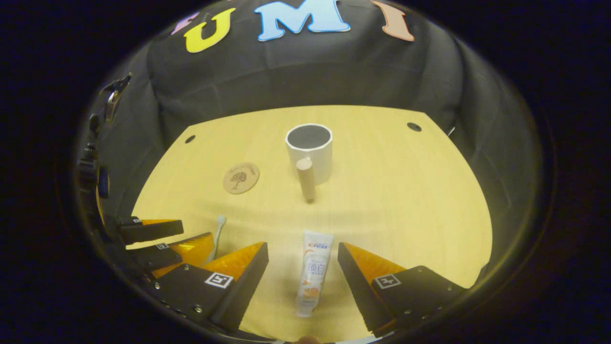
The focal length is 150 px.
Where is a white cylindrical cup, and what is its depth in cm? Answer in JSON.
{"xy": [308, 140], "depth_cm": 28.2}
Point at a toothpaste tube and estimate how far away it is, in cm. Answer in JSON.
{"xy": [317, 240], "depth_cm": 20.3}
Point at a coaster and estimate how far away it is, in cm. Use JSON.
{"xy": [240, 179], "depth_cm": 31.7}
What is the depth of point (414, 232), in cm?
19.7
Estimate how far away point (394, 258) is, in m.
0.177
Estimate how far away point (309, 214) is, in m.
0.254
